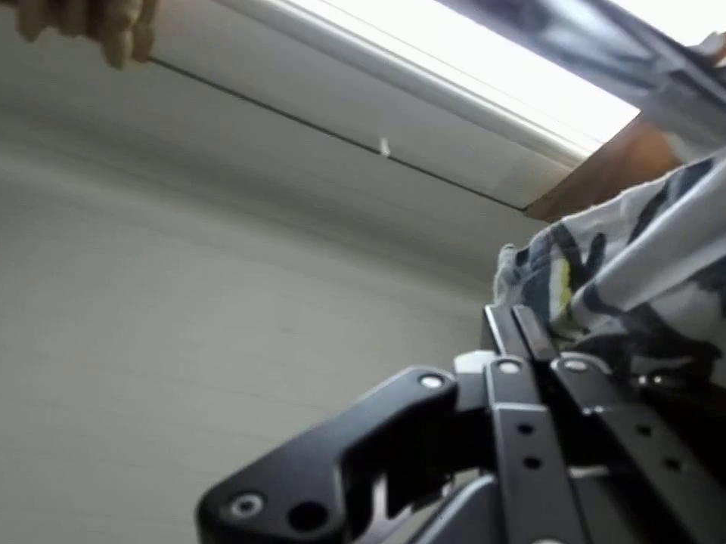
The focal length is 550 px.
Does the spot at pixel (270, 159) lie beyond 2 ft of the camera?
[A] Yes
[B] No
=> A
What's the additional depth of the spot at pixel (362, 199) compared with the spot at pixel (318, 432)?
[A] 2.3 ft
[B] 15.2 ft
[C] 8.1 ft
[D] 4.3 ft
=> D
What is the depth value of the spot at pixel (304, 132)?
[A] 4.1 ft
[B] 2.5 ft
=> A
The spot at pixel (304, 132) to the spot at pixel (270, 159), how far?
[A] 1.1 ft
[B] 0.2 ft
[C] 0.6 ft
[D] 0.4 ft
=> D
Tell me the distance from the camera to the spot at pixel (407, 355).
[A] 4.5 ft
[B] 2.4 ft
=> A
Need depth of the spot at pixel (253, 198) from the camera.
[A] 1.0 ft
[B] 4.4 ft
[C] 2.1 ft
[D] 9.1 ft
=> B
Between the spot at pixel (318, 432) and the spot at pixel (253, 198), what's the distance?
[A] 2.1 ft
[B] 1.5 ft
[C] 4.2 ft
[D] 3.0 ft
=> C
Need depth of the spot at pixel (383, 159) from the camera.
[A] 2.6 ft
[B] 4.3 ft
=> B
